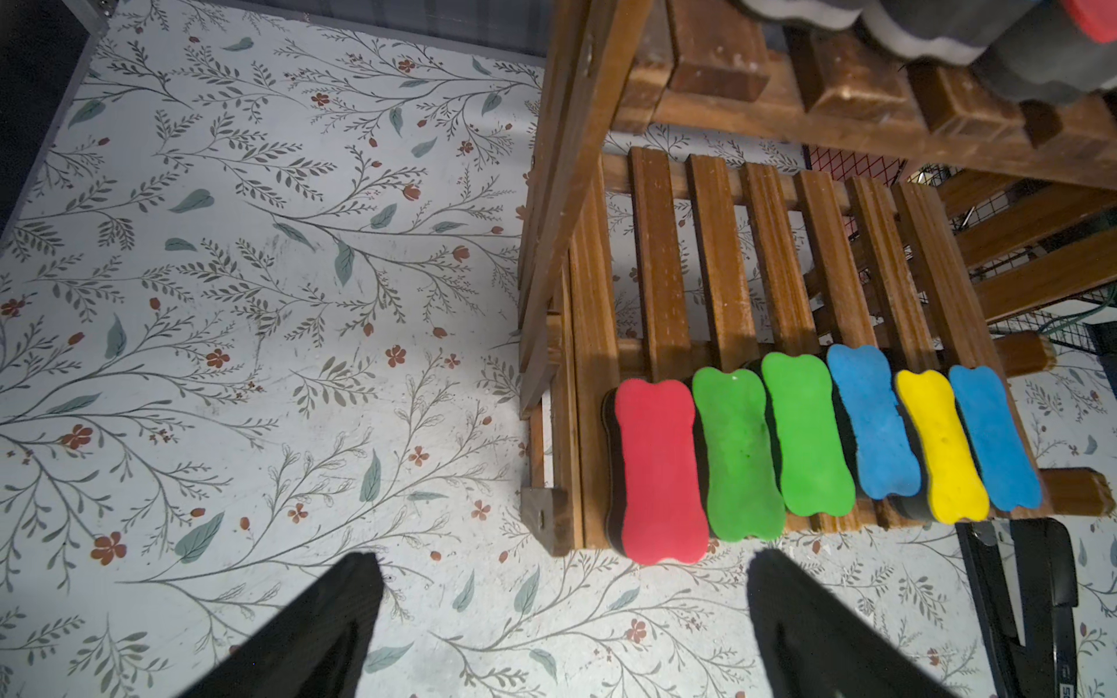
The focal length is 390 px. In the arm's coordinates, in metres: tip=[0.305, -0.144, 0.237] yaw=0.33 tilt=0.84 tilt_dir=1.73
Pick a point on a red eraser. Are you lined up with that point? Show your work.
Red eraser: pixel (665, 529)
Where the gripper would land if lowered vertically: (504, 524)
Offset right in the image ≈ 0.049 m
Offset up in the image ≈ 0.005 m
Image right, in the arm's axes = (cos(yaw), sin(yaw)) = (cos(0.33), sin(0.33)) = (0.946, 0.324)
Image up, in the arm's axes = (-sin(yaw), cos(yaw)) = (-0.324, 0.946)
Move = offset right × image right + offset up × image up = 0.049 × (0.946, 0.324) + 0.005 × (-0.324, 0.946) = (0.045, 0.021) m
Goal = tip + move = (0.305, -0.144) + (0.045, 0.021) = (0.350, -0.123) m
Length of the move = √(0.045² + 0.021²) = 0.050 m
Lined up (within 0.02 m)? 0.050 ≥ 0.02, so no
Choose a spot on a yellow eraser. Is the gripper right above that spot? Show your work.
Yellow eraser: pixel (956, 490)
Where the gripper would land if lowered vertically: (504, 524)
Offset right in the image ≈ 0.198 m
Offset up in the image ≈ 0.019 m
Image right, in the arm's axes = (cos(yaw), sin(yaw)) = (cos(0.33), sin(0.33)) = (0.946, 0.324)
Image up, in the arm's axes = (-sin(yaw), cos(yaw)) = (-0.324, 0.946)
Move = offset right × image right + offset up × image up = 0.198 × (0.946, 0.324) + 0.019 × (-0.324, 0.946) = (0.181, 0.082) m
Goal = tip + move = (0.305, -0.144) + (0.181, 0.082) = (0.486, -0.062) m
Length of the move = √(0.181² + 0.082²) = 0.199 m
Lined up (within 0.02 m)? 0.199 ≥ 0.02, so no
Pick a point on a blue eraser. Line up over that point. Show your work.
Blue eraser: pixel (858, 367)
Where the gripper would land if lowered vertically: (504, 524)
Offset right in the image ≈ 0.163 m
Offset up in the image ≈ 0.073 m
Image right, in the arm's axes = (cos(yaw), sin(yaw)) = (cos(0.33), sin(0.33)) = (0.946, 0.324)
Image up, in the arm's axes = (-sin(yaw), cos(yaw)) = (-0.324, 0.946)
Move = offset right × image right + offset up × image up = 0.163 × (0.946, 0.324) + 0.073 × (-0.324, 0.946) = (0.131, 0.122) m
Goal = tip + move = (0.305, -0.144) + (0.131, 0.122) = (0.436, -0.022) m
Length of the move = √(0.131² + 0.122²) = 0.179 m
Already lined up (within 0.02 m)? 0.179 ≥ 0.02, so no
